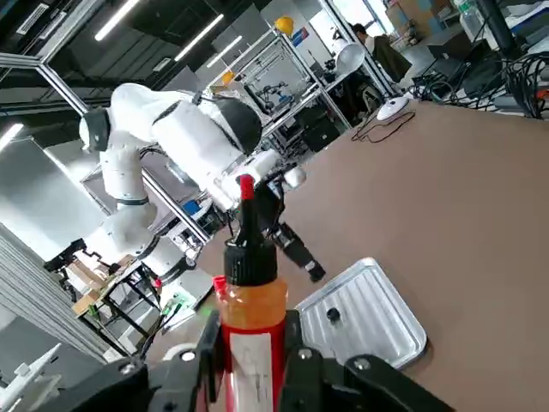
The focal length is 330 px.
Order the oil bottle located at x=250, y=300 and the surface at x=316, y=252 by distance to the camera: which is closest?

The oil bottle located at x=250, y=300

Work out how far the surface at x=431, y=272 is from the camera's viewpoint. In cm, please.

About 51.8 cm

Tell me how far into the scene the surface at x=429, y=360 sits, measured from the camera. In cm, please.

About 40.3 cm

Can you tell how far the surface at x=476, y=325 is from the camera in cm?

About 39.9 cm

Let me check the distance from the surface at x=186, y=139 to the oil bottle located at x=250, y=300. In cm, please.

About 47.1 cm

